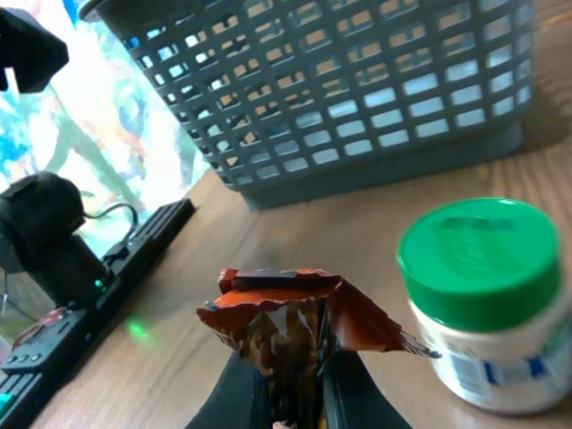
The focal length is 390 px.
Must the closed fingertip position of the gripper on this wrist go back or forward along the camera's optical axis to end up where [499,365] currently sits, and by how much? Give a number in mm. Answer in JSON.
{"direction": "forward", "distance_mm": 69}

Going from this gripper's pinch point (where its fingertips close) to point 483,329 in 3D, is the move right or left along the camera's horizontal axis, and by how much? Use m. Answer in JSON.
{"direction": "right", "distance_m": 0.080}

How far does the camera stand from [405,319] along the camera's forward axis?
254 mm

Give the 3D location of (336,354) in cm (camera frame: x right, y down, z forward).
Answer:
(0.9, 2.6, 7.1)

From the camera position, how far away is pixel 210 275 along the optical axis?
0.408 meters

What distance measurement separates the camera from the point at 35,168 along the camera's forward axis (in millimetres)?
1129

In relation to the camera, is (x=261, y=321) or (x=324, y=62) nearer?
(x=261, y=321)

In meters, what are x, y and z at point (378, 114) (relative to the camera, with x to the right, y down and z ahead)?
(0.084, -0.091, 0.353)

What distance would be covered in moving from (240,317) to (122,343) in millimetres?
349

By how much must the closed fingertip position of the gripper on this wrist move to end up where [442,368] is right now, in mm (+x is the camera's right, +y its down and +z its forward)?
(77, 41, 93)

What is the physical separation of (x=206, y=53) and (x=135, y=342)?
0.928ft

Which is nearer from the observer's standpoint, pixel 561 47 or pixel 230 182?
pixel 230 182

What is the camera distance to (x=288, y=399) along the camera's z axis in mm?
61

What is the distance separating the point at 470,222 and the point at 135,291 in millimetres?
388

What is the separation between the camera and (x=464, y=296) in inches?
5.88

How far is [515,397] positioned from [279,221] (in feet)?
1.002

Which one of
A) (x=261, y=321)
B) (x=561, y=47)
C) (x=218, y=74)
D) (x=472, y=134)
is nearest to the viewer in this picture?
(x=261, y=321)

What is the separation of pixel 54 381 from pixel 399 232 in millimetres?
341

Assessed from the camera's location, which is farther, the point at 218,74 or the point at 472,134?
the point at 218,74

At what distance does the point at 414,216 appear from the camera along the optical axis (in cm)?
34.4

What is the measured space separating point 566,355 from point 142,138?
0.974 m

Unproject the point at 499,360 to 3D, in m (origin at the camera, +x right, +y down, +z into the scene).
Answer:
(0.090, 0.061, 0.162)

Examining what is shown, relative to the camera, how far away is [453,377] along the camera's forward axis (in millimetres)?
182

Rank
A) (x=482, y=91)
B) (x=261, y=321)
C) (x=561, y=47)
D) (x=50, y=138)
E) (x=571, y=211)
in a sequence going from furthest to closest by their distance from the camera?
1. (x=50, y=138)
2. (x=561, y=47)
3. (x=482, y=91)
4. (x=571, y=211)
5. (x=261, y=321)

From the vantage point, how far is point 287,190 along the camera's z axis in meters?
0.451

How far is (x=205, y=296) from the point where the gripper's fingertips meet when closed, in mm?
298

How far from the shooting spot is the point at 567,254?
242 millimetres
